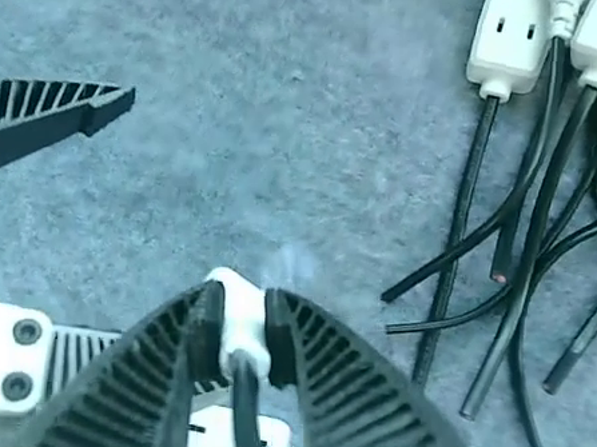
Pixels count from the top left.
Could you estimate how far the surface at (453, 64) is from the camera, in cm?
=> 25.3cm
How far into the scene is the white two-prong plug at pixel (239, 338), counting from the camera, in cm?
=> 12.0cm
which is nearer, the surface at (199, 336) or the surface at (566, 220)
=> the surface at (199, 336)
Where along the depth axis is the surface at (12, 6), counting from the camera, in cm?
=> 28.8cm
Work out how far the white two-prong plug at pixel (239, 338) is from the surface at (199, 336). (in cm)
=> 0.9cm
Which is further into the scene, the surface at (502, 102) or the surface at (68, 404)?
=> the surface at (502, 102)
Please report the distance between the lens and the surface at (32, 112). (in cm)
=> 15.0cm
